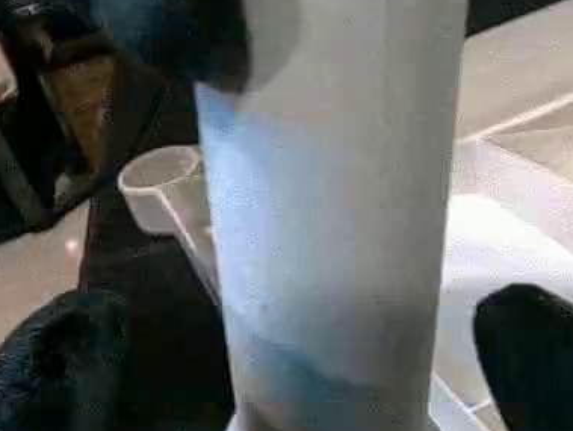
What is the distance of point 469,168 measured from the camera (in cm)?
33.4

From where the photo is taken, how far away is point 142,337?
11.47 inches

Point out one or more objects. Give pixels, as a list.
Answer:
- tube (333, 198)

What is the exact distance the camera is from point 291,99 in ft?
0.223

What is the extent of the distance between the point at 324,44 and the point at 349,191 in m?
0.017

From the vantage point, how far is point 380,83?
0.222ft

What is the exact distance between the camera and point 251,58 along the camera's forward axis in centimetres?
6.7

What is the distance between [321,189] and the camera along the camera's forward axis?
2.81 inches

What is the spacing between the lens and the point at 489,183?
1.056 ft

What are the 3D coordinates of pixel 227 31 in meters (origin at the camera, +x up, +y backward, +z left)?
(0.020, -0.066, 0.006)

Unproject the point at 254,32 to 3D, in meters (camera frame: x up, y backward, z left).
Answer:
(0.020, -0.066, 0.004)

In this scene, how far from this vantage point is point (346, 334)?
80mm
